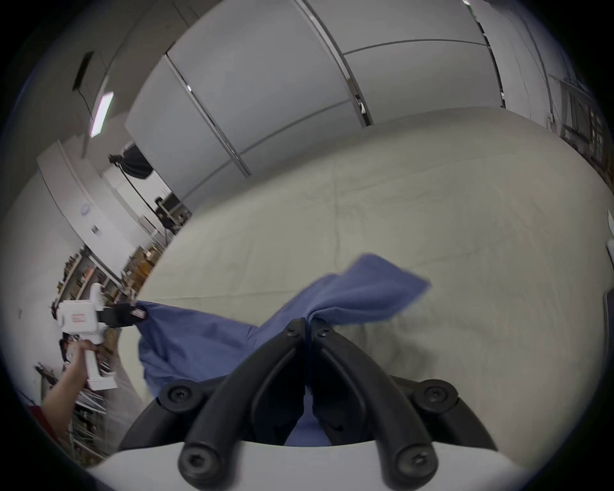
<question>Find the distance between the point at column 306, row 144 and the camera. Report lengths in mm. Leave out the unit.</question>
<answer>1171</answer>
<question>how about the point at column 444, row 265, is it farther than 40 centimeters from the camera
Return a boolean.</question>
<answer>False</answer>
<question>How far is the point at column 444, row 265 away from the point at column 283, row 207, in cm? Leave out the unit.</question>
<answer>39.7</answer>
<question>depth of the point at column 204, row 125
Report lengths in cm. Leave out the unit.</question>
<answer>109.1</answer>
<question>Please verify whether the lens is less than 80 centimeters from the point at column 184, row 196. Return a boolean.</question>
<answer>False</answer>
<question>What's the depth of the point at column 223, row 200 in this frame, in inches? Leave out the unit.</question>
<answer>35.7</answer>
